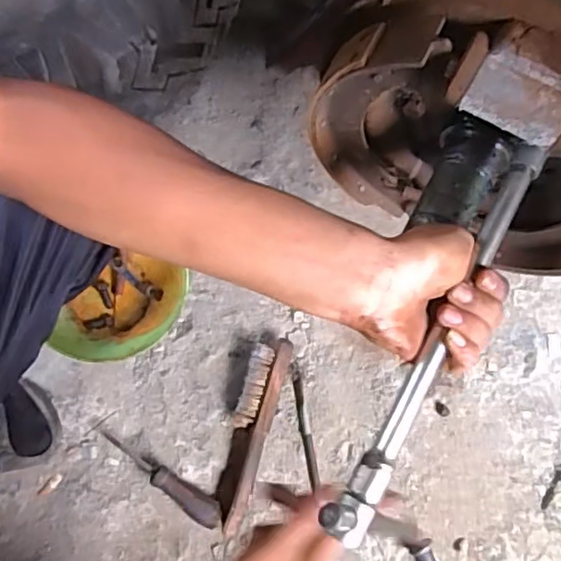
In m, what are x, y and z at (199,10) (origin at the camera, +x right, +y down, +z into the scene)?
(-0.093, -0.309, 0.690)

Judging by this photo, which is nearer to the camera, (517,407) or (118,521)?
(118,521)

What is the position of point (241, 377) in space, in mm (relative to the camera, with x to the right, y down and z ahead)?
(-51, 124, 782)

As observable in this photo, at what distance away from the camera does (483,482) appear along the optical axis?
2.572 feet

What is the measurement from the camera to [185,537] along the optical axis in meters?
0.724

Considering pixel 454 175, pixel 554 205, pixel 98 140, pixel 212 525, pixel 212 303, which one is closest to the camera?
pixel 98 140

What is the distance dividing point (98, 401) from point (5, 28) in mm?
434

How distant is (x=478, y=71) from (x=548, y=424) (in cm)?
59.1

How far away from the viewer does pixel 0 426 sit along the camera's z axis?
0.664 meters

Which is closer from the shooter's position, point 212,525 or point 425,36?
point 425,36

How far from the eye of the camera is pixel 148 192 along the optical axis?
358 millimetres

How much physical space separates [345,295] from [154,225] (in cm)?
12.2

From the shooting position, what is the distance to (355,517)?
363 millimetres

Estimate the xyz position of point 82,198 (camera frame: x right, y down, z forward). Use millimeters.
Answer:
(-119, -49, 364)

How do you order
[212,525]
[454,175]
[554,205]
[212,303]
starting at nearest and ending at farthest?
[454,175]
[554,205]
[212,525]
[212,303]

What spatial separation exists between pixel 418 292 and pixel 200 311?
482 millimetres

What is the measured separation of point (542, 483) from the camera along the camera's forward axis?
782 millimetres

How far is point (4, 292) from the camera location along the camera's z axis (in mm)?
451

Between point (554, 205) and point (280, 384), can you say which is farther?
point (280, 384)

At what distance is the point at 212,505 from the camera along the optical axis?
0.720 m

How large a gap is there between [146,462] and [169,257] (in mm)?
445

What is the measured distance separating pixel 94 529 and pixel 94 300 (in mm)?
274

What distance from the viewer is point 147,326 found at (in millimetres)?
775
